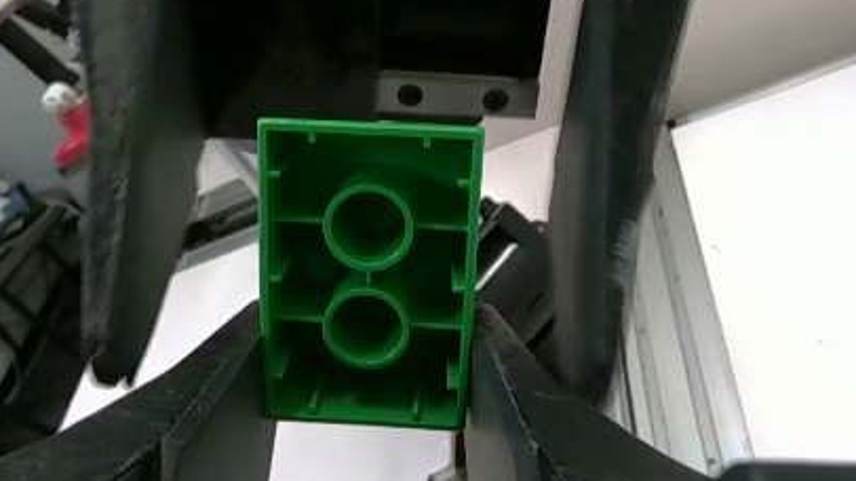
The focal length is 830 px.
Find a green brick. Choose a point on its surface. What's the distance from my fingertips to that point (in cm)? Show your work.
Where the fingertips would meet: pixel (369, 322), depth ≈ 14.9 cm
Green brick: pixel (363, 275), depth ≈ 12.1 cm
Forward = object depth − fingertip depth = 12.1 − 14.9 = -2.8 cm
Right of the fingertips ≈ 0.0 cm
Down from the fingertips ≈ -1.0 cm
Distance = √(forward² + right² + down²) = √((-2.8)² + 0.0² + (-1.0)²) = 3.0 cm
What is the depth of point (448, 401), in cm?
12.7
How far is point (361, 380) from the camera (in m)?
0.13
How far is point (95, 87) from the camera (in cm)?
12.8
